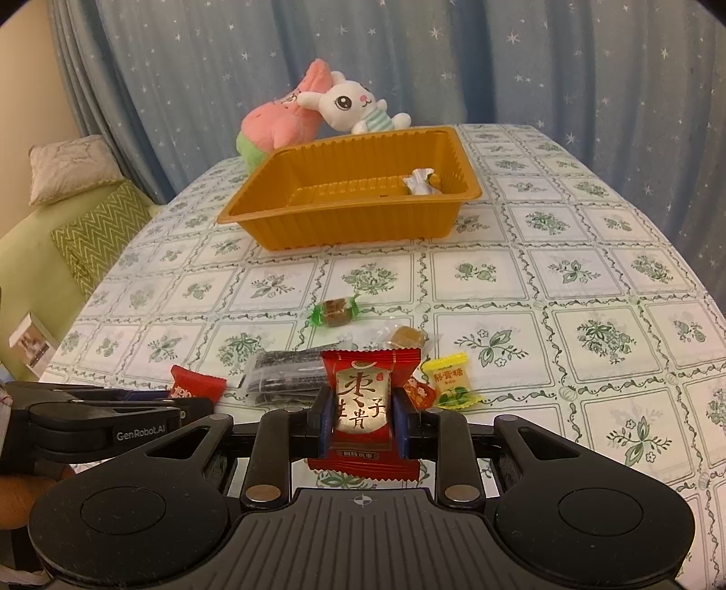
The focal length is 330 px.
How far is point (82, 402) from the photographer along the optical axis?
5.07 inches

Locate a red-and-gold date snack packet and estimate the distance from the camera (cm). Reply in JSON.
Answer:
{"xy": [363, 404], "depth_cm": 13.0}

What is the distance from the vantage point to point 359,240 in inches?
14.19

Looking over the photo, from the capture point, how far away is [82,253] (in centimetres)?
90.5

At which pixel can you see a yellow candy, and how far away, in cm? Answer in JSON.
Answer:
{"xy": [449, 381], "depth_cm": 21.4}

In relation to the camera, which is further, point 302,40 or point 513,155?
point 302,40

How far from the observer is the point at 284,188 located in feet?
1.528

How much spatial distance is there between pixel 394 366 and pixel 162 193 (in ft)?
5.005

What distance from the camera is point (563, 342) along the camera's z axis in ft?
0.747

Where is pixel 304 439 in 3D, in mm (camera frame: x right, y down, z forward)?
(-16, 34, 88)

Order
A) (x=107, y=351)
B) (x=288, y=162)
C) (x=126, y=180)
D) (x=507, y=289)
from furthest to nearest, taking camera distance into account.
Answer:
(x=126, y=180)
(x=288, y=162)
(x=107, y=351)
(x=507, y=289)

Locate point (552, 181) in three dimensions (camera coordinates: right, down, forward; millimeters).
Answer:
(273, -191, 406)

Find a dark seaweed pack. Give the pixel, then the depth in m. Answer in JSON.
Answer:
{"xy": [284, 375], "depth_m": 0.227}

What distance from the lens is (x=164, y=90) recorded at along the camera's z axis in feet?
2.937

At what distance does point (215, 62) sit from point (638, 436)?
1221 mm

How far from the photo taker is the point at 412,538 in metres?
0.046

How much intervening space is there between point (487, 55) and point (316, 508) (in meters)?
0.894

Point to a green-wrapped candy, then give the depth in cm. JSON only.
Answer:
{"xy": [335, 311], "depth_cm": 27.7}

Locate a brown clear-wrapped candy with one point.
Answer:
[405,337]

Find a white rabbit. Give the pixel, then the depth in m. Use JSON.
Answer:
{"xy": [359, 109], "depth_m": 0.511}

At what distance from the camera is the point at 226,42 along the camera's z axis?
0.700m

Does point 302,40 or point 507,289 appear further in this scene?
point 302,40

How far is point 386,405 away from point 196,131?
126.5 centimetres
